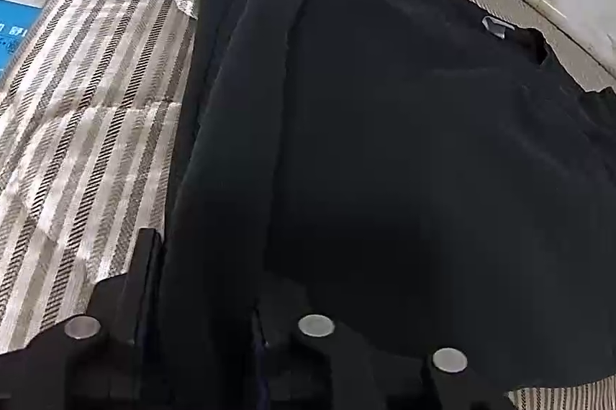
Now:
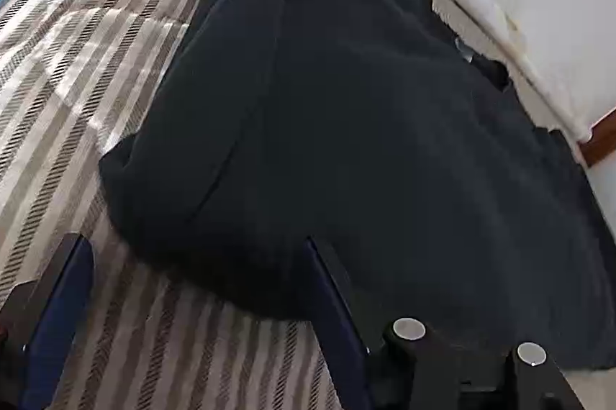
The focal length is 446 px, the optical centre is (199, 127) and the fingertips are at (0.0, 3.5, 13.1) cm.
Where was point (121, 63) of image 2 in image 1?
[104, 176]
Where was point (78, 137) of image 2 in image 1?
[66, 274]
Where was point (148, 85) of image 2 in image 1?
[135, 196]
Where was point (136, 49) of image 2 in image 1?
[118, 153]
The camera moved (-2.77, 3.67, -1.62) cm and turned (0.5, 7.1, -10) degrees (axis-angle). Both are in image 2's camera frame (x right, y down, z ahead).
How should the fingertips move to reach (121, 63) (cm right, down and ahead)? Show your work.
Match in image 1: (104, 176)
Lens distortion: small
Corrected for the turn = (104, 176) rotated by (-0.5, -7.1, 10) degrees = (37, 159)
Parallax in y = 159 - 63 = 96 px
Pixels from centre = 159 - 127 = 32 px
Depth = (focal length · move down - pixels from centre · move ahead) / parallax = (446 · 3.67 - 32 · (-1.62)) / 96 = (1636.82 - (-51.84)) / 96 = 1688.66 / 96 = 17.6 cm
Right of the camera = (x - centre x) · depth / focal length = (121 - 199) · 17.6 / 446 = -3.1 cm
Down from the camera = (y - centre y) · depth / focal length = (63 - 127) · 17.6 / 446 = -2.5 cm
From the fingertips = (right, down, depth) - fingertips = (-3.1, -2.5, 17.6) - (0.0, 3.5, 13.1) = (-3.1, -6.0, 4.5) cm
Would closing now pinch that exact spot? no
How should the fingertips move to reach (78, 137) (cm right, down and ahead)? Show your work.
Match in image 1: (66, 274)
Lens distortion: significant, but it mostly cancels in the depth
Corrected for the turn = (66, 274) rotated by (-0.5, -7.1, 10) degrees = (-23, 254)
Parallax in y = 254 - 137 = 117 px
Pixels from centre = 254 - 127 = 127 px
Depth = (focal length · move down - pixels from centre · move ahead) / parallax = (446 · 3.67 - 127 · (-1.62)) / 117 = (1636.82 - (-205.74)) / 117 = 1842.56 / 117 = 15.7 cm
Right of the camera = (x - centre x) · depth / focal length = (78 - 199) · 15.7 / 446 = -4.3 cm
Down from the camera = (y - centre y) · depth / focal length = (137 - 127) · 15.7 / 446 = 0.4 cm
From the fingertips = (right, down, depth) - fingertips = (-4.3, 0.4, 15.7) - (0.0, 3.5, 13.1) = (-4.3, -3.1, 2.6) cm
Would closing now pinch that exact spot? no
